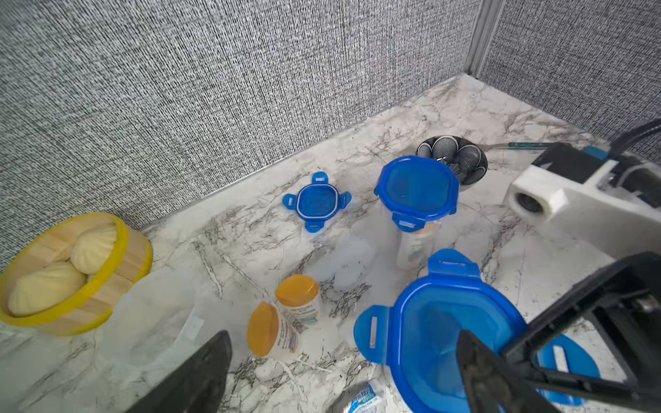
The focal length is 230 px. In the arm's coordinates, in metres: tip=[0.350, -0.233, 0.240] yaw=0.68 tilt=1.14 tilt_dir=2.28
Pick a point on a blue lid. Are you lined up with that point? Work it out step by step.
Blue lid: at (317, 202)
Going straight down, the gripper lands at: (351, 382)
Error right in the picture ≈ -0.049 m
Error up in the picture ≈ 0.249 m
Picture right, in the arm's axes = (cos(yaw), sin(yaw)) = (cos(0.68), sin(0.68)) = (0.778, 0.629)
Picture up, in the arm's axes = (-sin(yaw), cos(yaw)) = (-0.629, 0.778)
Move = error right · picture right + error up · picture up = -0.049 · (0.778, 0.629) + 0.249 · (-0.629, 0.778) = (-0.195, 0.163) m
Goal = tip + move = (0.350, -0.233) + (-0.195, 0.163) = (0.155, -0.070) m
Distance to move = √((-0.195)² + 0.163²) = 0.254 m
Lined up (within 0.02 m)? 0.254 ≥ 0.02, so no
